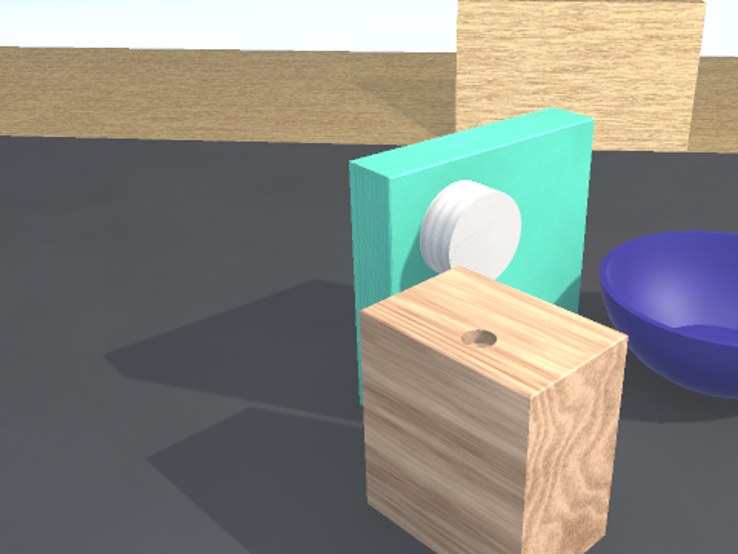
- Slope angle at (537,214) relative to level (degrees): 90
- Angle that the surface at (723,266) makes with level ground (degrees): 67
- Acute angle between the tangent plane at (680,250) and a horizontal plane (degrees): 75
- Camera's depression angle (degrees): 26
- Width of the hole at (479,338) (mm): 10
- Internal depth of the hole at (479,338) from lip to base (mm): 5
